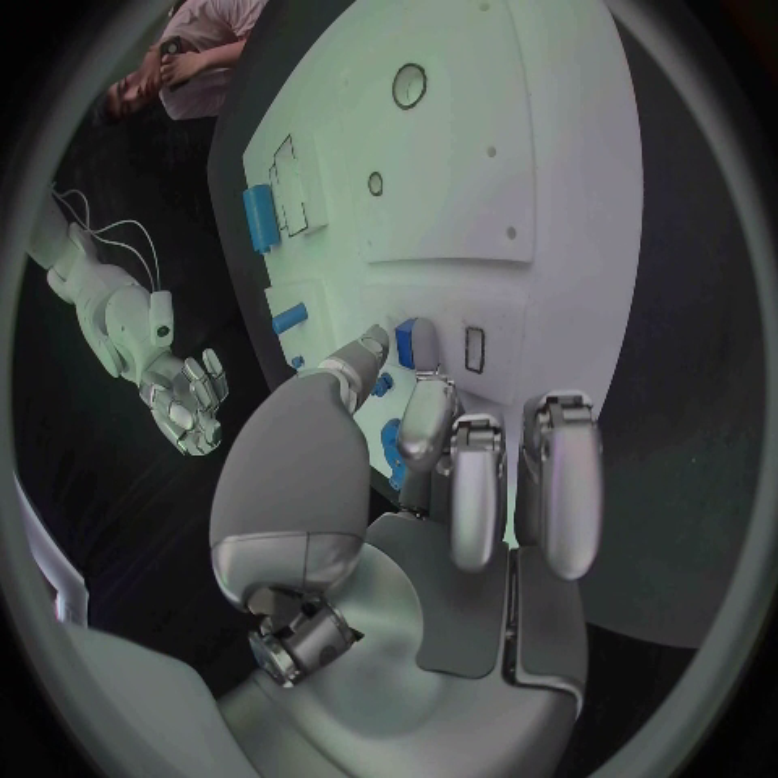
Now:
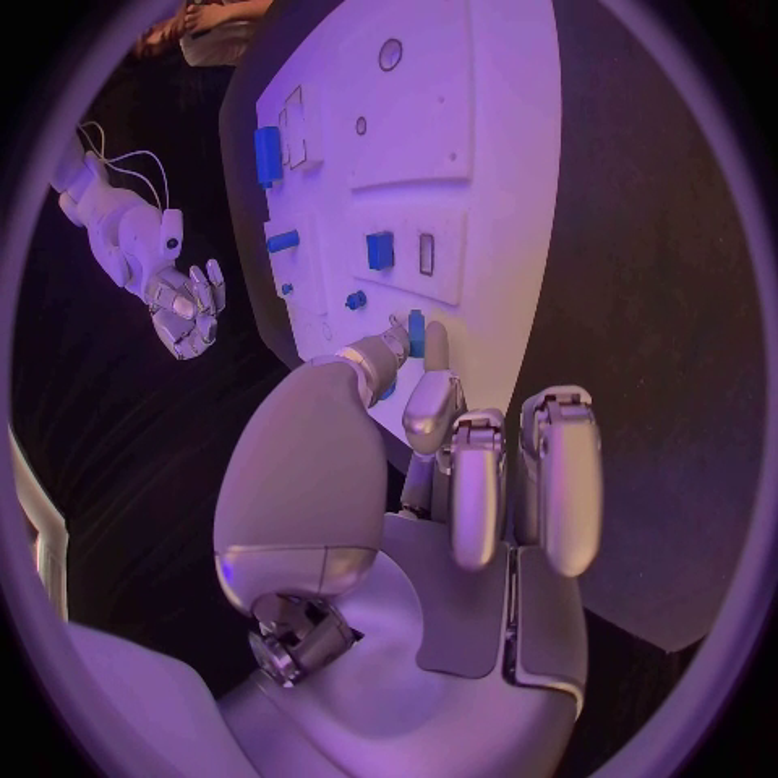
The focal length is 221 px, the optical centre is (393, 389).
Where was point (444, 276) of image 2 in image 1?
[497, 374]
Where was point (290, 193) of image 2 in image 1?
[292, 259]
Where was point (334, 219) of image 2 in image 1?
[348, 294]
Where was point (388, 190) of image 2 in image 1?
[418, 266]
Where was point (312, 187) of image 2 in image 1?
[316, 254]
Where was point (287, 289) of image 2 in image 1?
[298, 362]
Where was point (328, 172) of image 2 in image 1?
[335, 238]
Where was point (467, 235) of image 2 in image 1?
[525, 329]
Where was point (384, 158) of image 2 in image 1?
[413, 227]
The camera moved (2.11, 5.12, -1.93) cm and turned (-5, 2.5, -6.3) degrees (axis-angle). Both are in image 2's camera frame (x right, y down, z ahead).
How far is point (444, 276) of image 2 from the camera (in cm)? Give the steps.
Match in image 1: (497, 374)
Lens distortion: too large to triangulate
Depth ~ 14.1 cm
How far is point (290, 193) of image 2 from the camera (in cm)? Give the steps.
Match in image 1: (292, 259)
Lens distortion: too large to triangulate
Depth ~ 22.2 cm
